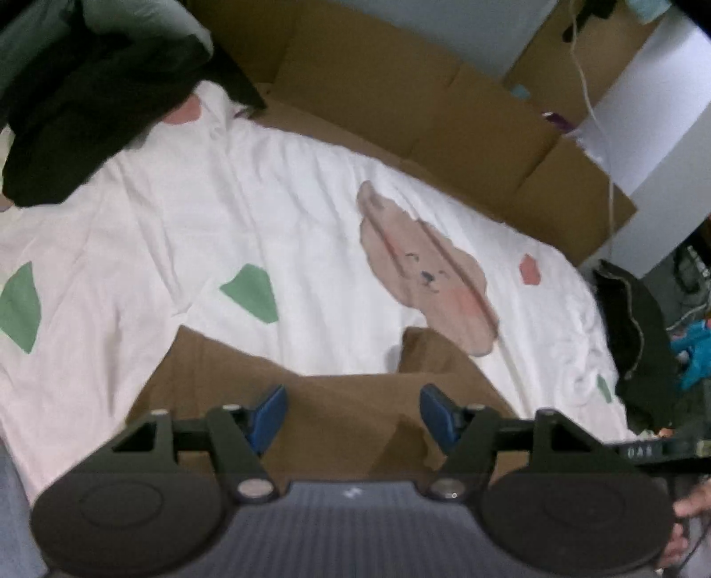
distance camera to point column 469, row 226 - 47.2cm
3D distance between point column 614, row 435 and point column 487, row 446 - 49.9cm
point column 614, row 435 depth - 36.8cm
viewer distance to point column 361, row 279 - 31.4cm
